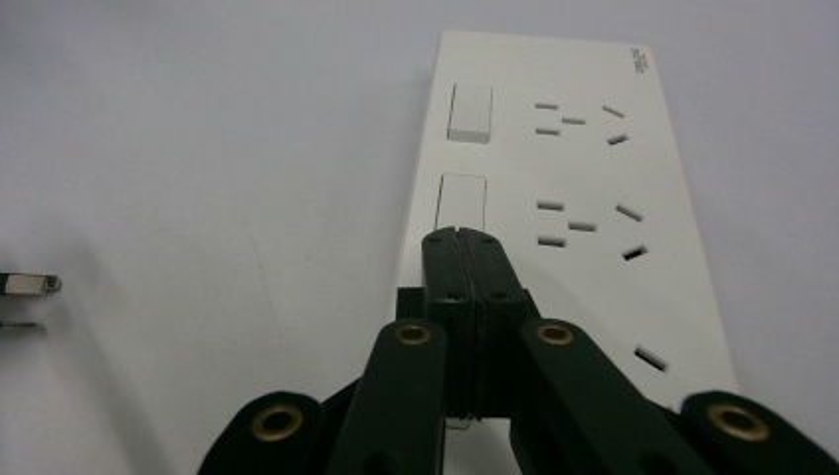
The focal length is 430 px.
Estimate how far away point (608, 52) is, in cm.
16.7
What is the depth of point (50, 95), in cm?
19.2
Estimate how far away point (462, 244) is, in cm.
9.6
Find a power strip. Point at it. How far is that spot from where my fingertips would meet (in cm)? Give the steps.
Where the fingertips would meet: at (452, 262), depth ≈ 11.2 cm
Power strip: at (549, 169), depth ≈ 13.6 cm
Forward = object depth - fingertip depth = 13.6 - 11.2 = 2.4 cm
Right of the fingertips ≈ 3.2 cm
Down from the fingertips ≈ -2.8 cm
Total distance = sqrt(forward^2 + right^2 + down^2) = sqrt(2.4^2 + 3.2^2 + (-2.8)^2) = 4.9 cm
